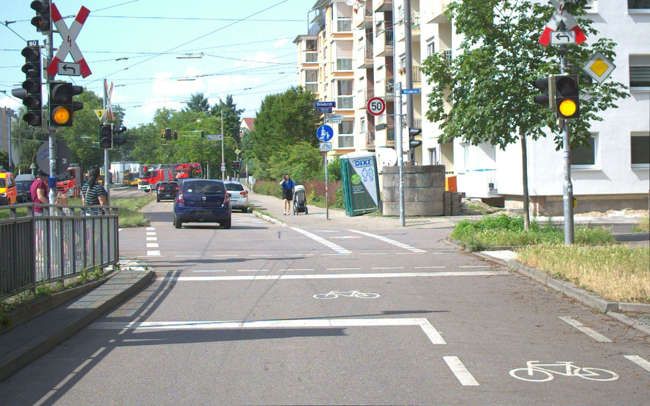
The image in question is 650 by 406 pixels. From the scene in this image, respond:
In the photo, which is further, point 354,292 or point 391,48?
point 391,48

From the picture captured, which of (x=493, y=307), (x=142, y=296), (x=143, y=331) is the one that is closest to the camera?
(x=143, y=331)

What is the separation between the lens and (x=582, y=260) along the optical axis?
15.4 metres

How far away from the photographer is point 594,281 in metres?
14.1

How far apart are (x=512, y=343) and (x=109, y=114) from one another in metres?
27.4

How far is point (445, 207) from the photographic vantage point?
130 feet

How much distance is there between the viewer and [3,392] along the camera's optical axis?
8053mm

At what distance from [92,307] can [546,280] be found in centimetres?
630

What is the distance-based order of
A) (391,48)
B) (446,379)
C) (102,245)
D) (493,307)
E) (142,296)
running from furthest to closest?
(391,48) > (102,245) > (142,296) > (493,307) > (446,379)

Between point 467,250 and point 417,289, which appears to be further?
point 467,250

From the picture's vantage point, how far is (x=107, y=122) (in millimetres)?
36148

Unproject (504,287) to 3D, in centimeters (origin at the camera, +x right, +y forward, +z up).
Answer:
(236, 1503, -114)

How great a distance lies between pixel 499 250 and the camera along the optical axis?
2206 cm

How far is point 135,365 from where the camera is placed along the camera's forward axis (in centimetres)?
920

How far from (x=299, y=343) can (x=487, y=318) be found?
254cm

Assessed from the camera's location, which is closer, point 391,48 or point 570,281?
point 570,281

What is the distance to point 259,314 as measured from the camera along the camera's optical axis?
1247 centimetres

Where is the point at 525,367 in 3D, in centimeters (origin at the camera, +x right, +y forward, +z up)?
(158, 908, -131)

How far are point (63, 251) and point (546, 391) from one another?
6704 mm

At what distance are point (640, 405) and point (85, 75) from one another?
1403 centimetres

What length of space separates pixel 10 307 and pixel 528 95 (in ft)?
55.1

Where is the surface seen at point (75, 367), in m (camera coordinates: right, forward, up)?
(-1.97, 9.22, -1.33)

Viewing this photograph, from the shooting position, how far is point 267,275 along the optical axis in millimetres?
17063
